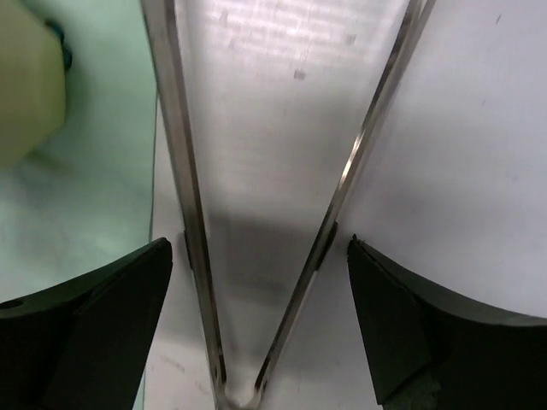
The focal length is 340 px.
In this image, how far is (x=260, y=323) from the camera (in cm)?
16.7

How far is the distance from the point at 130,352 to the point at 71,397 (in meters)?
0.030

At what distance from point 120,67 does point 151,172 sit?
0.143 feet

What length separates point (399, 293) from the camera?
0.092 m

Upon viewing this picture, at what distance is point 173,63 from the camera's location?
0.425 ft

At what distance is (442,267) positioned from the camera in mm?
148

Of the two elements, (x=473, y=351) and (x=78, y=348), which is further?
(x=78, y=348)

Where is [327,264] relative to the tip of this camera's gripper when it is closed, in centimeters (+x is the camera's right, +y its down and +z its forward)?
(3.1, 0.8, 0.3)

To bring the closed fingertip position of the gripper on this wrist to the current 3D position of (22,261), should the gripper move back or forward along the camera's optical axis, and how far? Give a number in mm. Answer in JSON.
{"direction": "forward", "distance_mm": 19}

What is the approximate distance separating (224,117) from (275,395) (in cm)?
14.9

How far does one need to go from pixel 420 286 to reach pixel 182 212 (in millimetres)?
103

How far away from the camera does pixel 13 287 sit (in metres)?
0.175

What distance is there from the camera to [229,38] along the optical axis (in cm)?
12.5

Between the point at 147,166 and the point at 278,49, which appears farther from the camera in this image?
the point at 147,166

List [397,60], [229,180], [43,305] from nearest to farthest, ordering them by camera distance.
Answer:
[43,305] → [397,60] → [229,180]

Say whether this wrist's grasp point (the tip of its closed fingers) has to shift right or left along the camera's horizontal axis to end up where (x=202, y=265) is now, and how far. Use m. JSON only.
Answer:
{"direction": "left", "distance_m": 0.028}

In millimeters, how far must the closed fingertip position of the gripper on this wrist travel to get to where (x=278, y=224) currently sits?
13

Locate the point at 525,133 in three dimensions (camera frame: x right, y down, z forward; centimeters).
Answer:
(9.6, -2.9, 12.6)

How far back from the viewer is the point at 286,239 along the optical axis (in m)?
0.150

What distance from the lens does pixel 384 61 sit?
123 millimetres

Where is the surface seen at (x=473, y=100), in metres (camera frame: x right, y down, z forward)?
(0.075, -0.041, 0.124)

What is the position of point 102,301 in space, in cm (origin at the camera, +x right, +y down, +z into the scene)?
(-4.6, 2.5, 9.0)

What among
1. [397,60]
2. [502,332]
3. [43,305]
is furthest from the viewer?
[397,60]

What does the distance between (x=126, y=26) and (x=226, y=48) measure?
0.128ft

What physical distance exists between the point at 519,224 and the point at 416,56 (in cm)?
8.2

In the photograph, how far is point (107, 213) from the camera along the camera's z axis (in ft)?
0.507

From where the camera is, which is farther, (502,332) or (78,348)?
(78,348)
